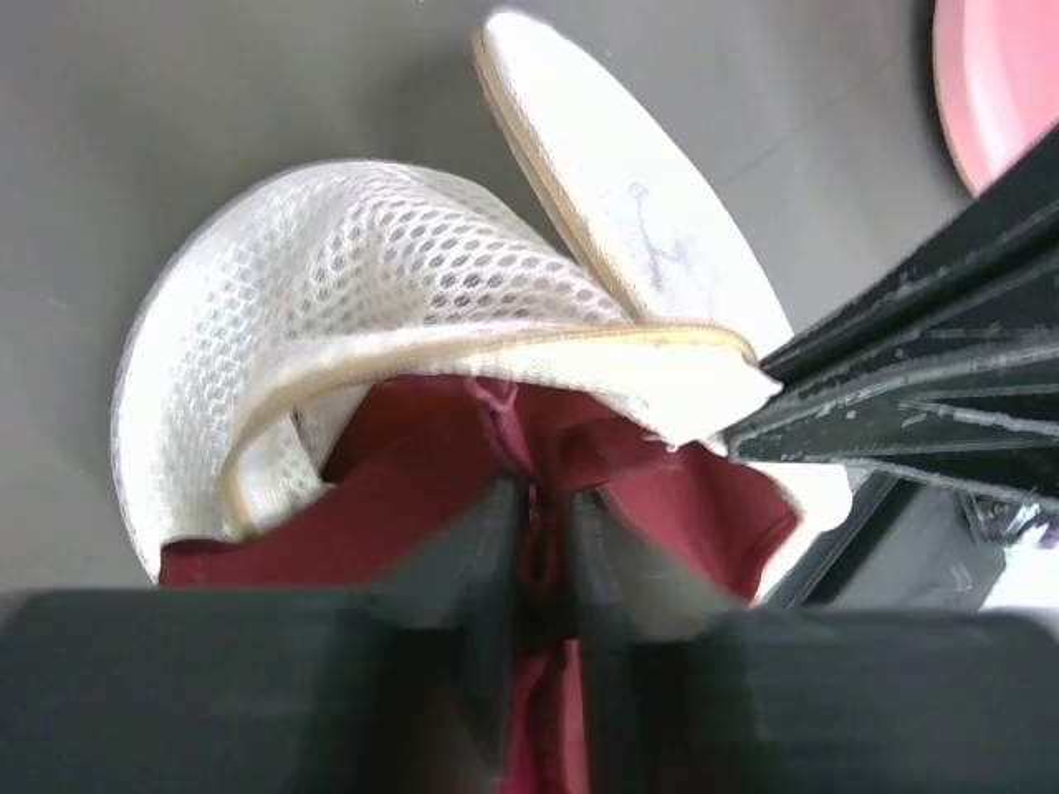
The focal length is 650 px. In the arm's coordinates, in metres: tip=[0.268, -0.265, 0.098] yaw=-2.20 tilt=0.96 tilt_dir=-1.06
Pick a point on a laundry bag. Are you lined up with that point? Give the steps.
Laundry bag: at (383, 280)
Spot straight below the gripper: (420, 447)
Error right in the image ≈ -0.035 m
Error up in the image ≈ 0.045 m
Image right, in the arm's axes = (cos(yaw), sin(yaw)) = (cos(-2.20), sin(-2.20)) = (-0.589, -0.808)
Image up, in the arm's axes = (-sin(yaw), cos(yaw)) = (0.808, -0.589)
Move = error right × image right + error up × image up = -0.035 × (-0.589, -0.808) + 0.045 × (0.808, -0.589) = (0.057, 0.002) m
New position = tip + move = (0.268, -0.265) + (0.057, 0.002) = (0.325, -0.263) m
Distance to move = √(0.057² + 0.002²) = 0.057 m
Lined up (within 0.02 m)? 0.057 ≥ 0.02, so no
